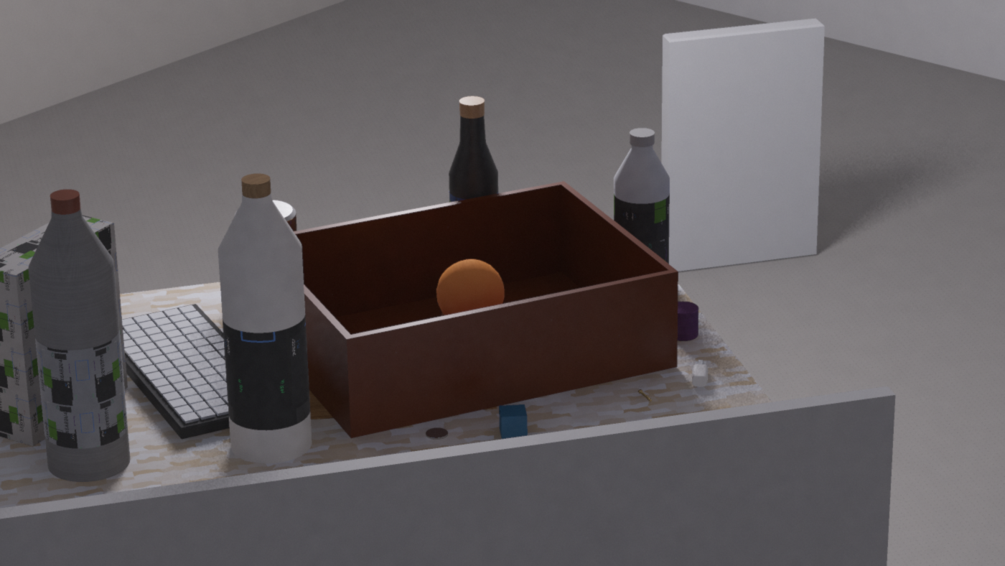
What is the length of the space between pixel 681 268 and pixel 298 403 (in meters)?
2.697

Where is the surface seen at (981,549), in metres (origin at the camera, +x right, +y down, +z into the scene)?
(0.799, 0.445, 4.409)

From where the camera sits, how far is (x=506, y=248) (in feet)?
10.563

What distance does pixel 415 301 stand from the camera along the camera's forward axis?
10.479ft

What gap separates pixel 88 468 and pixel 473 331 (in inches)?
17.38

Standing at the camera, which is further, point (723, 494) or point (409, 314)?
point (409, 314)

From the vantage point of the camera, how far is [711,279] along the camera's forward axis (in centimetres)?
541.8

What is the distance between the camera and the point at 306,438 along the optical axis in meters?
2.850

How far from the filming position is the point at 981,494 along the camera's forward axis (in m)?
4.581

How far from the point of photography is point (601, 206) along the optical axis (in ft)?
18.965

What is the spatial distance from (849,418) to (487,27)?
14.342 feet

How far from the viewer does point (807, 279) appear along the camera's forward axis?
17.751ft

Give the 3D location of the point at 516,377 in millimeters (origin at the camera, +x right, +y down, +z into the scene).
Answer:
(16, 105, 2940)

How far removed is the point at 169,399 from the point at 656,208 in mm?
644

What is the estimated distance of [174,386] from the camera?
2.967m

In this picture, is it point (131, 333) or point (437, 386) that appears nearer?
point (437, 386)

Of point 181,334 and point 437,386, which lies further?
point 181,334

